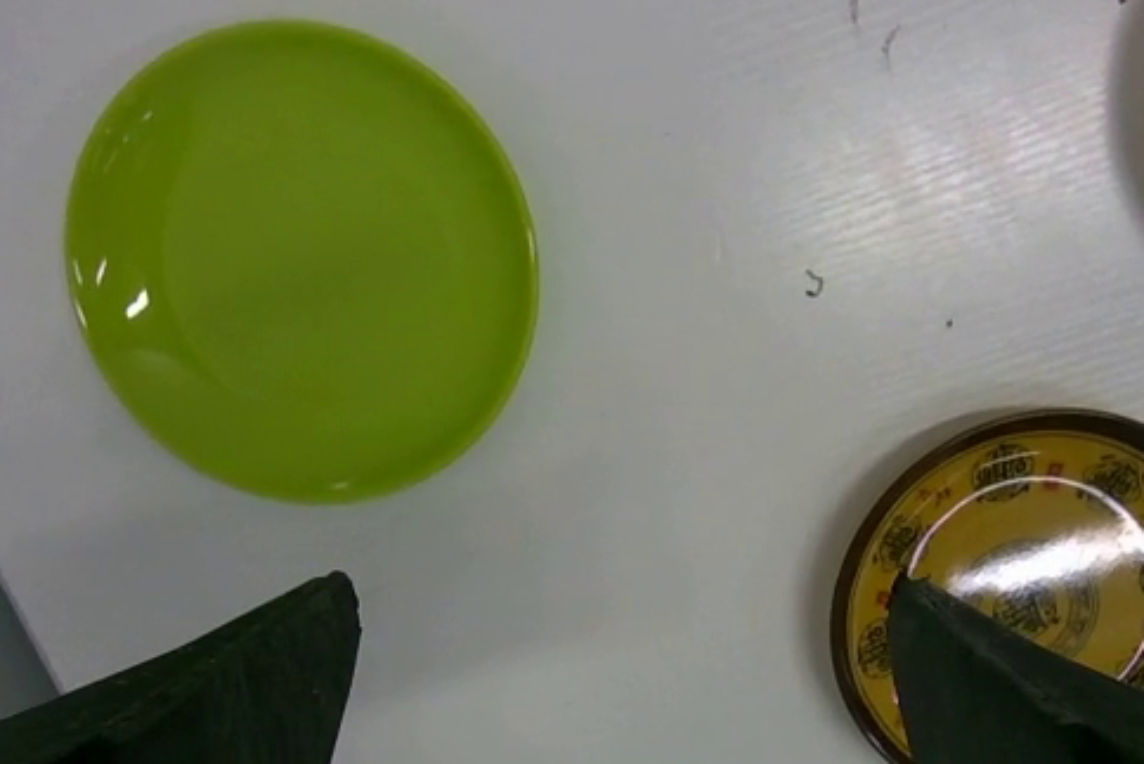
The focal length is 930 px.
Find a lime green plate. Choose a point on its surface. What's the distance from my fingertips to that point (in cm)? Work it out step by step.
Where the fingertips would meet: at (619, 599), depth ≈ 14.9 cm
Lime green plate: at (303, 251), depth ≈ 30.4 cm
Ahead = object depth − fingertip depth = 30.4 − 14.9 = 15.5 cm
Right of the fingertips ≈ -11.1 cm
Down from the fingertips ≈ -9.5 cm
Distance = √(ahead² + right² + down²) = √(15.5² + (-11.1)² + (-9.5)²) = 21.3 cm
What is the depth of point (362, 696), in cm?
34.7
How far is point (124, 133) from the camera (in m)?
0.28
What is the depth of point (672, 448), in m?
0.33
